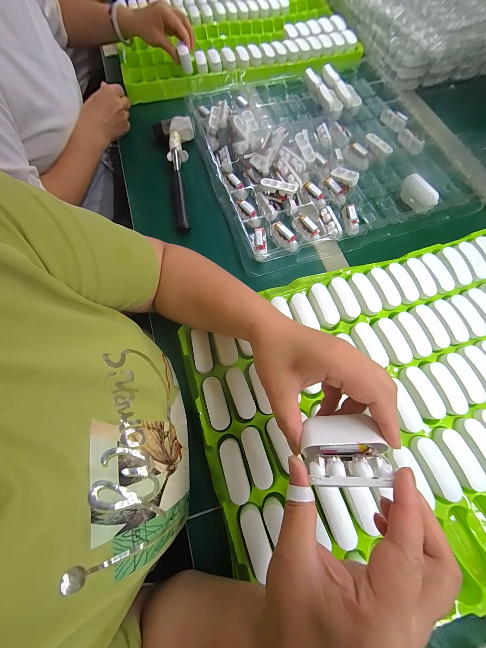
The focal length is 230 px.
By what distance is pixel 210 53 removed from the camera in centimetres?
53.2

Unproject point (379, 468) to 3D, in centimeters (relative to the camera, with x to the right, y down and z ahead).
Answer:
(9.8, 10.4, 16.8)

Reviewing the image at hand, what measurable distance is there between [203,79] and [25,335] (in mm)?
674

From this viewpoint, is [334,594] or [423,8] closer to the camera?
[334,594]

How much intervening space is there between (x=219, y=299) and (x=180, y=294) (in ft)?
0.179

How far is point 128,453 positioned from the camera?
0.716ft

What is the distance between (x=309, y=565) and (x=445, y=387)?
0.268 m

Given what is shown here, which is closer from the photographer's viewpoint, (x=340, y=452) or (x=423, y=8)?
(x=340, y=452)

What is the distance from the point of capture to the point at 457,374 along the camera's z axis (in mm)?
302

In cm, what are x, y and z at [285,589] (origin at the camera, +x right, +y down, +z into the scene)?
(2.7, 17.1, 14.8)

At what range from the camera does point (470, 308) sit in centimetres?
33.4

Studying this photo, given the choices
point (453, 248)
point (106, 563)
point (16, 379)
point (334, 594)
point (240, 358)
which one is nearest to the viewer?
point (334, 594)

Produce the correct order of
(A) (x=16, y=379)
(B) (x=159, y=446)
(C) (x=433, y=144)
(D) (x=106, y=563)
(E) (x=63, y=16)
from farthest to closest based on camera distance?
(E) (x=63, y=16)
(C) (x=433, y=144)
(B) (x=159, y=446)
(D) (x=106, y=563)
(A) (x=16, y=379)

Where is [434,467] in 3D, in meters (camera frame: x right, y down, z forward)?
(0.212, 0.160, 0.259)

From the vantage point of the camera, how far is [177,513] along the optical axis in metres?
0.238

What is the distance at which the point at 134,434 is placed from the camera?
8.91 inches

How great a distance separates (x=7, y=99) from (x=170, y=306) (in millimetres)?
380

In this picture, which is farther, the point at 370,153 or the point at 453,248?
the point at 370,153

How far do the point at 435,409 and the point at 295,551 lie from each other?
0.791 ft

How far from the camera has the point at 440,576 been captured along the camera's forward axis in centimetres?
13.5

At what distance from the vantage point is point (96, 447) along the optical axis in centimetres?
20.6

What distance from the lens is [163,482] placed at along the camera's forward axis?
23.0cm

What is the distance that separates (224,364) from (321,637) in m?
0.236
